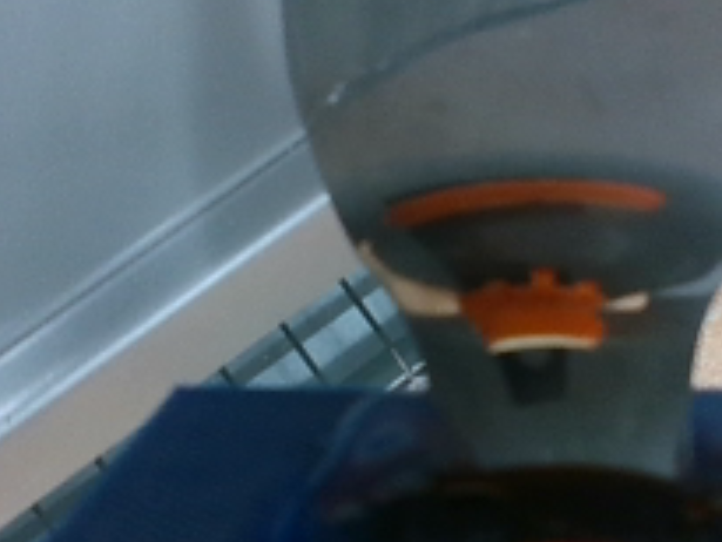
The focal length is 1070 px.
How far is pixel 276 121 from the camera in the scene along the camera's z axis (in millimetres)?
156

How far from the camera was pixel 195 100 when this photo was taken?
0.157 metres

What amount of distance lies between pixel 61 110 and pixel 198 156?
0.020 metres

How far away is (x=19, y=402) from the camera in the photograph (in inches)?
6.07

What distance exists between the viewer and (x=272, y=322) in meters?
0.168

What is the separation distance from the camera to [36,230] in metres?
0.156

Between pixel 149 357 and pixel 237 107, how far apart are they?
0.038 m

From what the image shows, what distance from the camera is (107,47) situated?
0.520 ft

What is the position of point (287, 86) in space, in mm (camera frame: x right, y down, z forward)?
(-10, -26, 156)

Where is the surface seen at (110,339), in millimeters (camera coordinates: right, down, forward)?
(-35, 10, 155)

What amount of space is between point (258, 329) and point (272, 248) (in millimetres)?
16

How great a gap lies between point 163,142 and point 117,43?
1.6 cm

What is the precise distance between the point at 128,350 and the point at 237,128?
0.115ft

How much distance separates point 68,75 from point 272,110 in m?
0.029

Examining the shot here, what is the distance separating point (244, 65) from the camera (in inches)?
6.18

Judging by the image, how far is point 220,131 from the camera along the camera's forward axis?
15.6 cm

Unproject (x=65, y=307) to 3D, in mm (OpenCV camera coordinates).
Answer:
(-41, 5, 155)

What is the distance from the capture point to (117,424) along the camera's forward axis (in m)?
0.167
